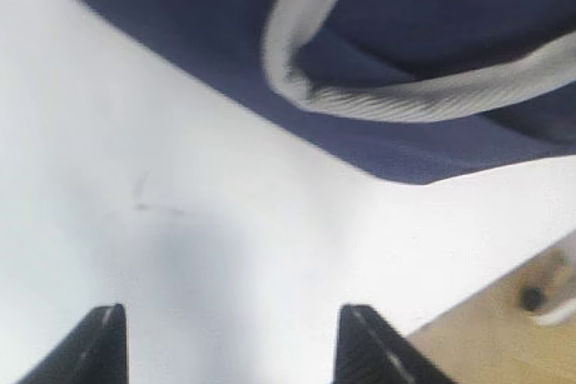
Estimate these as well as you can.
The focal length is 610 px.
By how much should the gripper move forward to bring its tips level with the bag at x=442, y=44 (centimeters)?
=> 13.6
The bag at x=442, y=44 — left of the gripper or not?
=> Nope.
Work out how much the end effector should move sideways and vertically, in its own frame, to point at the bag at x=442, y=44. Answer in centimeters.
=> 8.0 to the right, then 3.9 up
